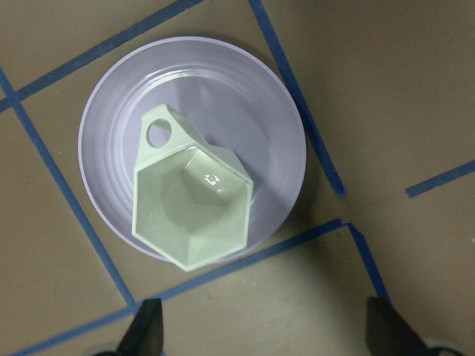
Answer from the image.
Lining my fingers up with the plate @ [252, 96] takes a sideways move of 0.1 cm left.
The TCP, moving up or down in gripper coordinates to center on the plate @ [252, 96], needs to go 11.4 cm up.
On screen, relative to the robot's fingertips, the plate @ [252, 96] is higher.
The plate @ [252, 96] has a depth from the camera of 30.0 cm.
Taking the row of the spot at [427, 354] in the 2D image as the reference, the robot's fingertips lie above it.
